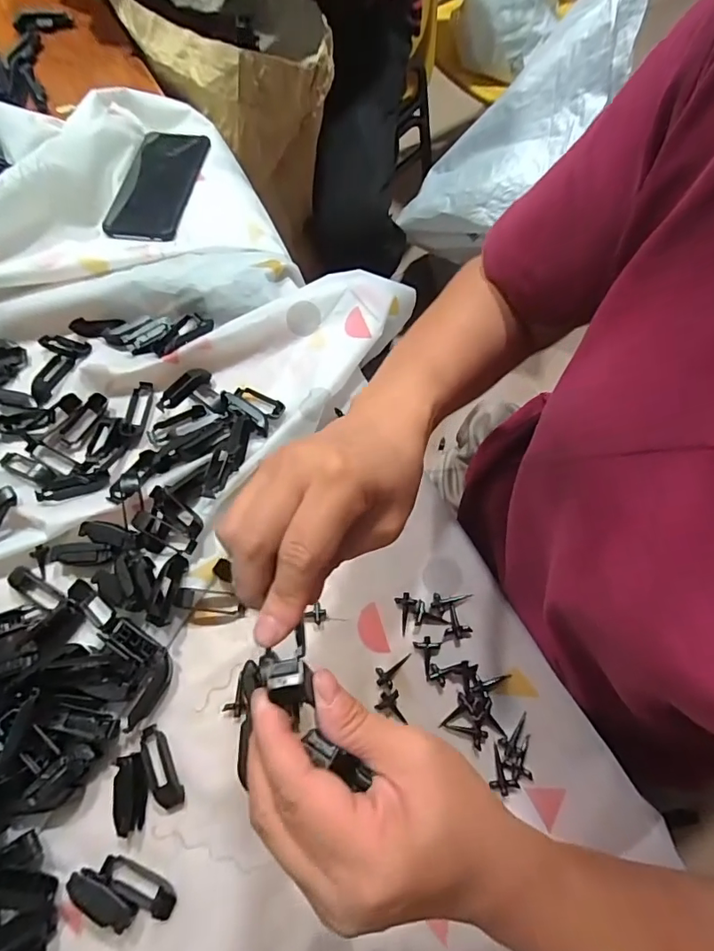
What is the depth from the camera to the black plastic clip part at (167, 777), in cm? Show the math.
Edges: (146, 728), (174, 810)
Real span parallel to the image plane ≈ 6.4 cm
Apparent span = sqrt((174 - 146)^2 + (810 - 728)^2) = 87 px
Focal length ≈ 490 px
Depth = focal length * real span / apparent span = 490 * 6.4 / 87 = 36.0 cm
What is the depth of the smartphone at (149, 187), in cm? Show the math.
Edges: (177, 134), (134, 240)
Real span parallel to the image plane ≈ 12.5 cm
Apparent span = sqrt((177 - 134)^2 + (240 - 134)^2) = 114 px
Depth = focal length * real span / apparent span = 490 * 12.5 / 114 = 53.7 cm
